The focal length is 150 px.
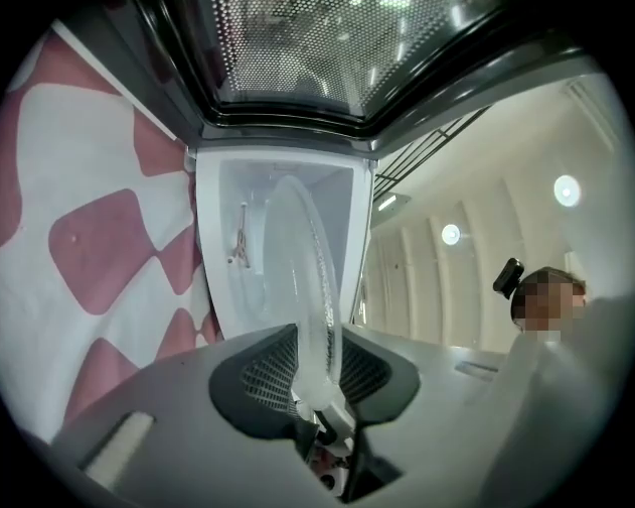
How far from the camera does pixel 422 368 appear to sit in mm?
50

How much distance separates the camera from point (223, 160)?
0.502ft

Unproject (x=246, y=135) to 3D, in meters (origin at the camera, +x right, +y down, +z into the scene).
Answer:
(-0.078, -0.131, 0.132)

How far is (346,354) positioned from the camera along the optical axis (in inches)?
3.43

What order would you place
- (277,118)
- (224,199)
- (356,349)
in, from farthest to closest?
(224,199)
(277,118)
(356,349)

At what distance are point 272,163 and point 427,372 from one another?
0.240 metres

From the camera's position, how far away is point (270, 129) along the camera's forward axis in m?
0.127

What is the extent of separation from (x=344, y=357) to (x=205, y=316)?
19.0 centimetres

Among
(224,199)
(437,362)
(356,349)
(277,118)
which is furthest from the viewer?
(224,199)

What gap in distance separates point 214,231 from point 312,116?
0.181m

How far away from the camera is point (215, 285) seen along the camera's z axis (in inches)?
7.59

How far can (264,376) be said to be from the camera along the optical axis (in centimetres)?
6.8

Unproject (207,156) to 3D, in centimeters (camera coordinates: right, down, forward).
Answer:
(-13.6, -12.1, 14.3)

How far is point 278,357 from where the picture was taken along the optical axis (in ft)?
0.275

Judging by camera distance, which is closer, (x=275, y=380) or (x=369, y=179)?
(x=275, y=380)

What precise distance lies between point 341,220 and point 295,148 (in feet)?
0.395

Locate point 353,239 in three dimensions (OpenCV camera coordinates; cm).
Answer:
(5.4, -2.2, 22.2)

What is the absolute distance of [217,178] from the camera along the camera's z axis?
15.9 centimetres

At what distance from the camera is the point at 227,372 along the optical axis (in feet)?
0.164

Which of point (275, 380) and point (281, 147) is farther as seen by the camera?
point (281, 147)

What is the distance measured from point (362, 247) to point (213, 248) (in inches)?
8.42

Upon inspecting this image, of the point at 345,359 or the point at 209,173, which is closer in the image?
the point at 345,359

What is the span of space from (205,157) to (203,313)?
0.203 meters
